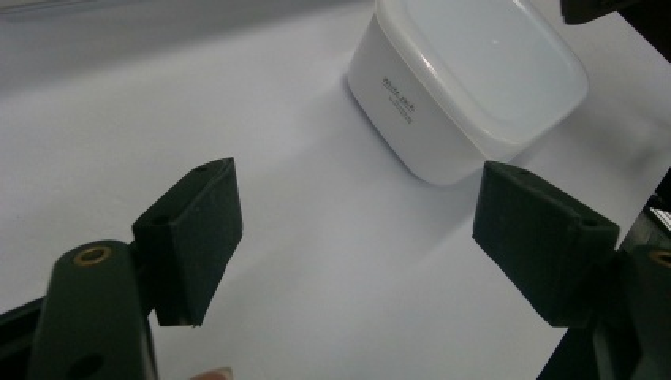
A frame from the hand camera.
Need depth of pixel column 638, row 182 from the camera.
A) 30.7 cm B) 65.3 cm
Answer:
A
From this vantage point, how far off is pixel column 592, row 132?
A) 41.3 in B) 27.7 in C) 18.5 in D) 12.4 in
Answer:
D
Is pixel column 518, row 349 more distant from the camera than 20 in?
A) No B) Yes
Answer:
A
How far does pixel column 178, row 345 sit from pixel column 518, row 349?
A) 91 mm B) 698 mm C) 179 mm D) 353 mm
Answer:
C
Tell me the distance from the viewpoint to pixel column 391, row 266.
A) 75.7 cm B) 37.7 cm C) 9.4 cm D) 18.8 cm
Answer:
D
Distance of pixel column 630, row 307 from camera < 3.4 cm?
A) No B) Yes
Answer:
A
